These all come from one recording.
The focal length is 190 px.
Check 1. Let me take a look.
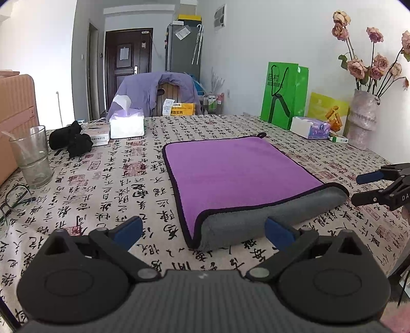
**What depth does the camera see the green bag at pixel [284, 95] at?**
67.2 cm.

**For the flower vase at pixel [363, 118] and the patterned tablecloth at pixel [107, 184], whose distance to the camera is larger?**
The flower vase.

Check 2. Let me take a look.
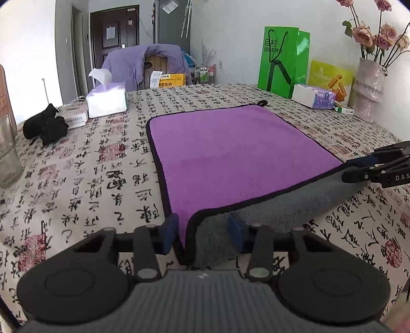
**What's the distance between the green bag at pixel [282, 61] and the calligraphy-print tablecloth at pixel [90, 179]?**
68.7 cm.

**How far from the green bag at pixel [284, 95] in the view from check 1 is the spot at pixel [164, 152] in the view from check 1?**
54.3 cm.

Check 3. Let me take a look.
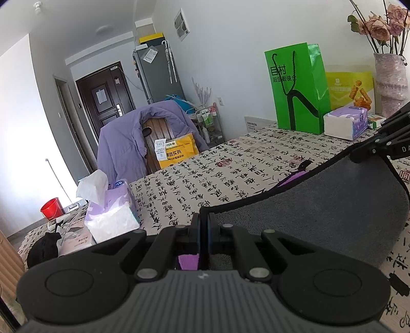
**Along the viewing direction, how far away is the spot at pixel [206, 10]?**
122.7 cm.

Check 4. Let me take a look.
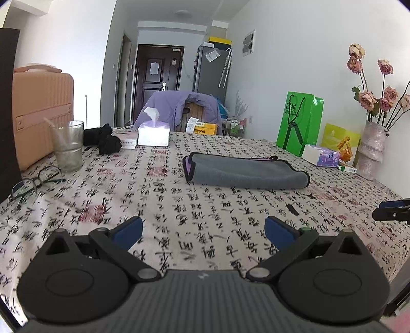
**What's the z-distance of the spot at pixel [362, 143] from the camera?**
60.9 cm.

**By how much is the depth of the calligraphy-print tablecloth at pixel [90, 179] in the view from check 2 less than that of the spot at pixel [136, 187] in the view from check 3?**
29.8 cm.

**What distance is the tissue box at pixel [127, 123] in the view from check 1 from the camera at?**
49.2 cm.

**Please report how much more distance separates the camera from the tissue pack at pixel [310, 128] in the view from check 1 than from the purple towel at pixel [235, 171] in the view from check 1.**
21.9 cm.

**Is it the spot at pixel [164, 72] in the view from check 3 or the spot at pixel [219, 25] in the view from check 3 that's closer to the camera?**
The spot at pixel [219, 25] in the view from check 3.

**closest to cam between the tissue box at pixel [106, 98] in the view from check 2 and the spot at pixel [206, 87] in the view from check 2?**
The tissue box at pixel [106, 98] in the view from check 2.

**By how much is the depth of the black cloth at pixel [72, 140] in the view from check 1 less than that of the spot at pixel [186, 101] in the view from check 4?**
78.5 cm.

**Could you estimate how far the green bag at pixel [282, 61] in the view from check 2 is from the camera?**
56.9 cm.

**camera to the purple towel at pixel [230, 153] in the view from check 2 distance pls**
27.3 cm.

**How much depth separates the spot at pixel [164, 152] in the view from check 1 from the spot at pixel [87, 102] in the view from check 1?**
247.2 cm.

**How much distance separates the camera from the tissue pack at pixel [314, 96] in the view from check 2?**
49.3 cm.

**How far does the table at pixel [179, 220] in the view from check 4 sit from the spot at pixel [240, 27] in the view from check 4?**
322.1 cm.

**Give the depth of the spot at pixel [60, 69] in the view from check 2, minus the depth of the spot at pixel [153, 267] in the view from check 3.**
176.2 cm.

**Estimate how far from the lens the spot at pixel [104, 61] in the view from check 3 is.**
349.6 cm.

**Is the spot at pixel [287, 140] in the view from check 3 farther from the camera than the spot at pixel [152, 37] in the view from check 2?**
No.

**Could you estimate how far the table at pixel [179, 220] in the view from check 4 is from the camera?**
27.9 cm.

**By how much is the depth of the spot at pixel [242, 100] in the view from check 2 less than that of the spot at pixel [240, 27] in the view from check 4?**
185.0 cm.

